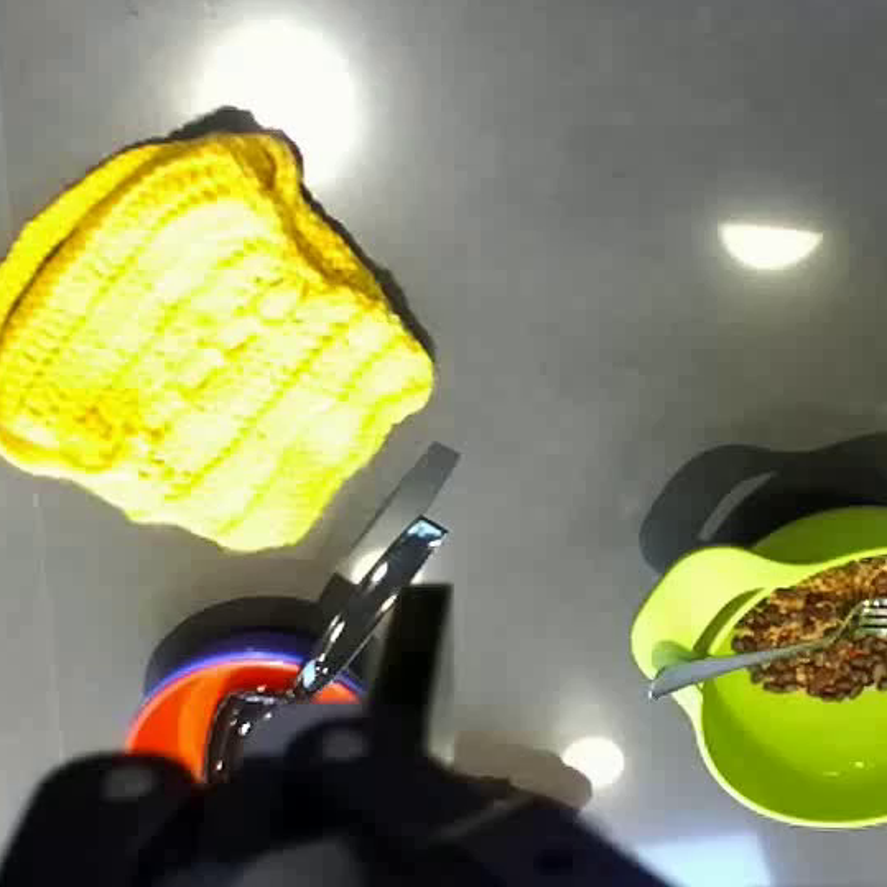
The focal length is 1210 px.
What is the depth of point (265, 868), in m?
0.111
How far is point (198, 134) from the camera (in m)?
0.521
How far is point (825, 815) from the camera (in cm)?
64.7
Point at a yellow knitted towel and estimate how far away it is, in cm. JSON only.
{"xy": [198, 361], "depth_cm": 54.0}
